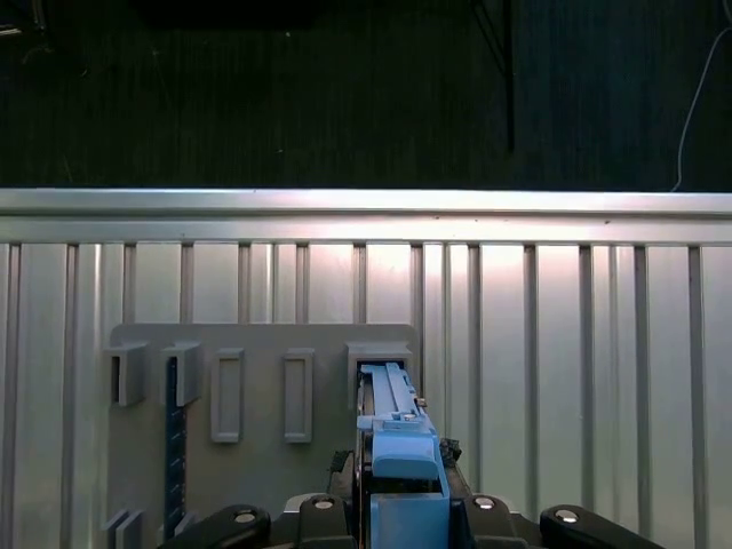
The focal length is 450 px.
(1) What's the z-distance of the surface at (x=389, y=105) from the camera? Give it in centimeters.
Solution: 114.0 cm
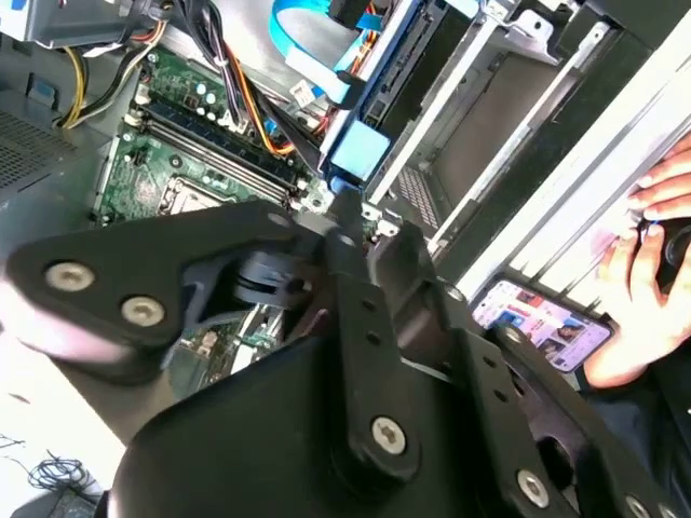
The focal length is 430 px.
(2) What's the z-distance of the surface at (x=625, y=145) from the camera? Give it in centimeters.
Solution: 37.8 cm
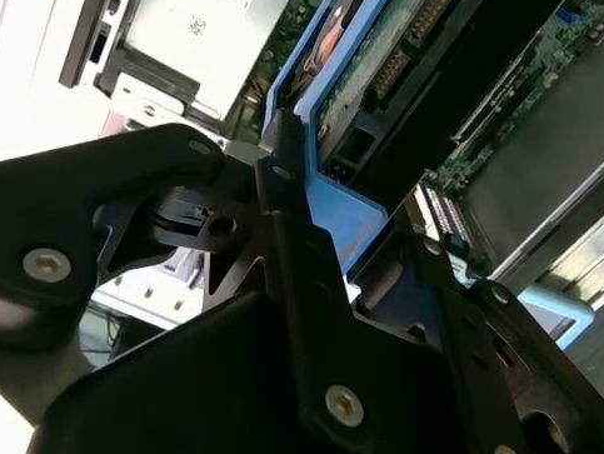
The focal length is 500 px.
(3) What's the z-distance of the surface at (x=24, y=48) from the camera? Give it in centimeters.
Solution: 45.0 cm
